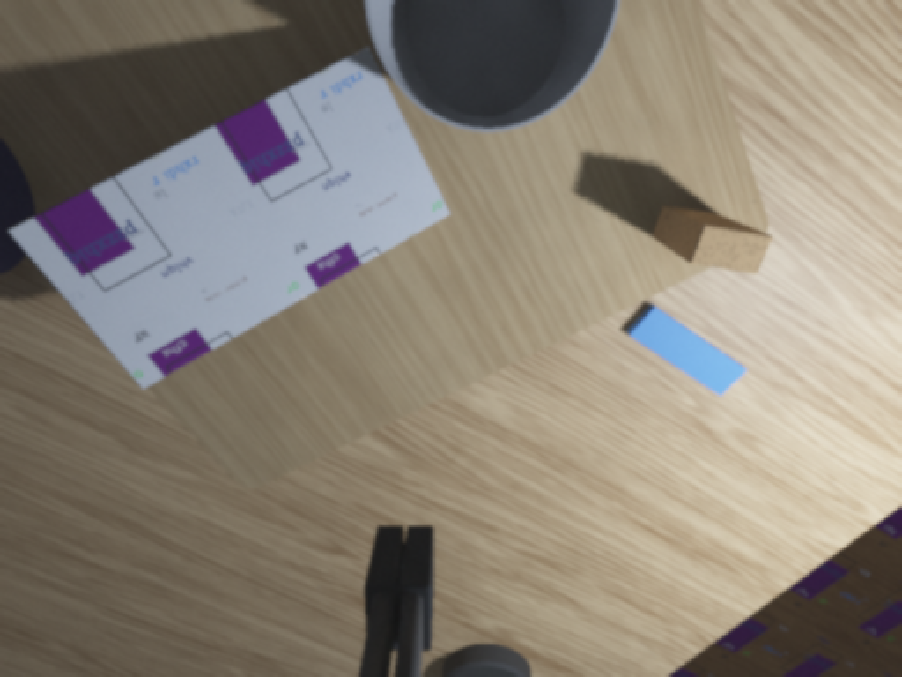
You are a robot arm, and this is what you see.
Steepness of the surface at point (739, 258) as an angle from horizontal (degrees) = 0
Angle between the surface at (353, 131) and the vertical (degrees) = 69
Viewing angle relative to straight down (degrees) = 25
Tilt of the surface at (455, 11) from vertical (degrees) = 90
